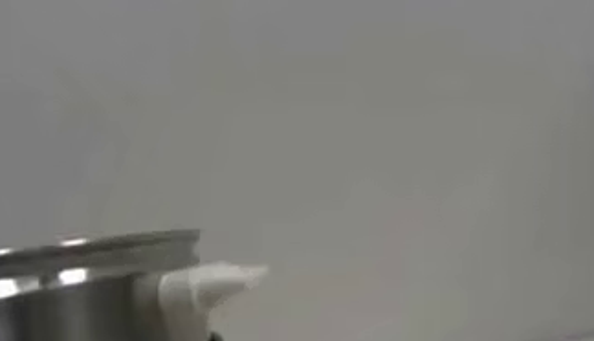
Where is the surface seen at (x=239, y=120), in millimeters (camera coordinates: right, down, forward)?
(-63, -57, 728)

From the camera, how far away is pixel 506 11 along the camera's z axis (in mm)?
714

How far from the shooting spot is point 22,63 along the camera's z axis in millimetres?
728

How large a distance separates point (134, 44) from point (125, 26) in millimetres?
22

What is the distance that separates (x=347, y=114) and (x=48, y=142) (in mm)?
333

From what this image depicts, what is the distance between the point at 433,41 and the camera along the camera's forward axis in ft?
2.358

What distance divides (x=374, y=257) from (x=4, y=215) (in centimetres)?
41.7

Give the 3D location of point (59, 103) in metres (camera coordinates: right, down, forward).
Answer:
(-0.255, -0.071, 0.729)

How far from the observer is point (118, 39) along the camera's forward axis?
72.6 cm

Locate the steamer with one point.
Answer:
[4,338]

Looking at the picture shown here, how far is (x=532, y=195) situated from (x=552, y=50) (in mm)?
181

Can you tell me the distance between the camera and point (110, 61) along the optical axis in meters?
0.726

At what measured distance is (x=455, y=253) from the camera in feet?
2.368

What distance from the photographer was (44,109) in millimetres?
729

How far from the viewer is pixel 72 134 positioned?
730mm
